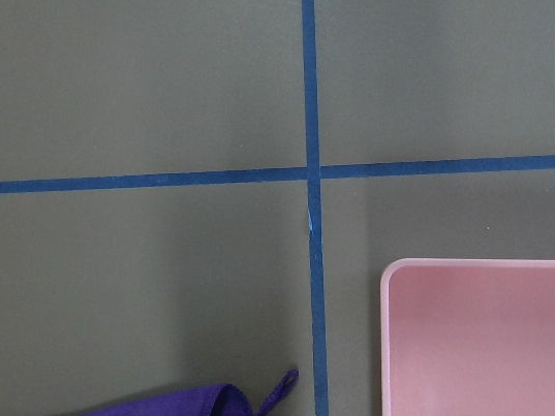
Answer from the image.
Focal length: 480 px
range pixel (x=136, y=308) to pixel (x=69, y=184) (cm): 11.6
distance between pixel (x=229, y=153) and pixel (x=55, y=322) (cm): 19.7
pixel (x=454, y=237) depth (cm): 35.4
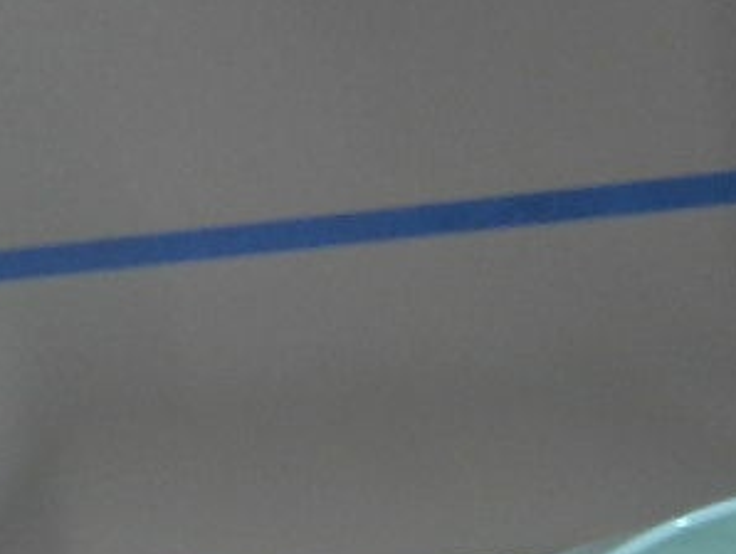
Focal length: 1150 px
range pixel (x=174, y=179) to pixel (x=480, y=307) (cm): 10.0
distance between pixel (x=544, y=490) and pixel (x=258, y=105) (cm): 14.3
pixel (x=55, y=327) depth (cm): 34.7
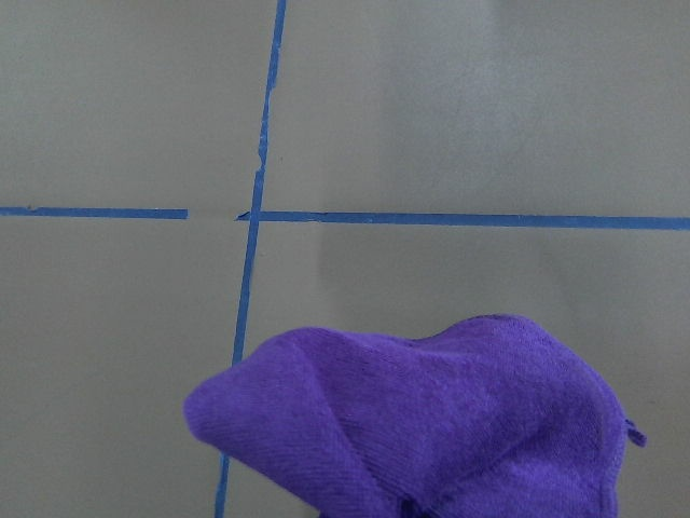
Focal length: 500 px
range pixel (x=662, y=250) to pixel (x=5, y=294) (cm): 63.0
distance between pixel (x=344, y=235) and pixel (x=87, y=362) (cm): 28.6
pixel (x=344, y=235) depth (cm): 45.5
